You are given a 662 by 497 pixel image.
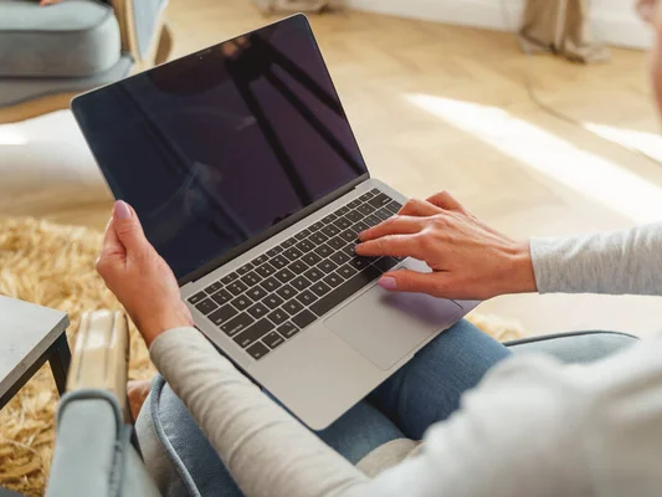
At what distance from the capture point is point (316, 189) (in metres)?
1.00

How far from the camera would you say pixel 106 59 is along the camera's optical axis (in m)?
1.76

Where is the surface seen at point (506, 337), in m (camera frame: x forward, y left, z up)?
(1.50, -0.39, -0.20)

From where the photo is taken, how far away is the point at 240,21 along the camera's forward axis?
9.82 ft

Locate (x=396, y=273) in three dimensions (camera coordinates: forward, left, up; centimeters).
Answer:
(86, -8, -3)

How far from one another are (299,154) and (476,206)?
40.9 inches

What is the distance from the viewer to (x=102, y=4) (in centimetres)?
182

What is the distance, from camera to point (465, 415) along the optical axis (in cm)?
44

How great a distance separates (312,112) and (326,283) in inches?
11.1

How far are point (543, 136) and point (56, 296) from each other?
62.1 inches

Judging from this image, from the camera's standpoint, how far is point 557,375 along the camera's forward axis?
15.6 inches

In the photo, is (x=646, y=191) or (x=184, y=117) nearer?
(x=184, y=117)

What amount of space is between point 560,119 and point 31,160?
1.72 metres

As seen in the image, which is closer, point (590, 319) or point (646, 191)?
point (590, 319)

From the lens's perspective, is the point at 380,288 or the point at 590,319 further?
the point at 590,319

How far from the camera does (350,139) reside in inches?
41.1

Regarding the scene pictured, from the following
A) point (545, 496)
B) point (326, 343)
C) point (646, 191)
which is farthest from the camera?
point (646, 191)

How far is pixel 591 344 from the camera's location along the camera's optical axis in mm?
898

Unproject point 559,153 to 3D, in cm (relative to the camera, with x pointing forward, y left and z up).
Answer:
(217, -73, 30)

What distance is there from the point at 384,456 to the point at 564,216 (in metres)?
1.34

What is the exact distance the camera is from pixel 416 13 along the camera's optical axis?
306 cm

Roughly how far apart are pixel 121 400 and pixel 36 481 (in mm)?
780

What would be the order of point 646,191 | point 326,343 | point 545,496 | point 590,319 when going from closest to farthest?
1. point 545,496
2. point 326,343
3. point 590,319
4. point 646,191
